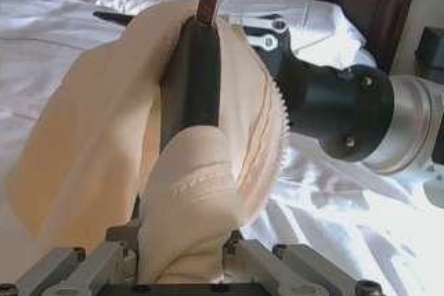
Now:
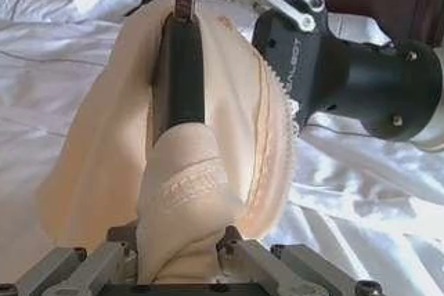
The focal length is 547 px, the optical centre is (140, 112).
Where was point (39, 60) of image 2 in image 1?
[5, 38]
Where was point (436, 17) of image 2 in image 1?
[398, 6]
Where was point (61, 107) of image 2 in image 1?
[27, 88]
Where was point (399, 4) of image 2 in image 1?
out of view
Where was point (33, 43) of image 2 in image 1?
out of view
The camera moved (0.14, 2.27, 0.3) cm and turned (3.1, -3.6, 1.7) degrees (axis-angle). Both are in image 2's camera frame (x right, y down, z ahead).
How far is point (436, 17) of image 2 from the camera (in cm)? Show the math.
Same point in image 1: (398, 6)
Lens distortion: small
With the camera's turn undone = (398, 6) rotated by (-3.1, 3.6, -1.7) degrees = (436, 25)
Shift in y = 25 − 17 = 8 px, too small to triangulate
Estimated depth ≈ 156.5 cm
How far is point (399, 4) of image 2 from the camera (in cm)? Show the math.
Same point in image 1: out of view, so can't triangulate
Estimated depth ≈ 159.9 cm
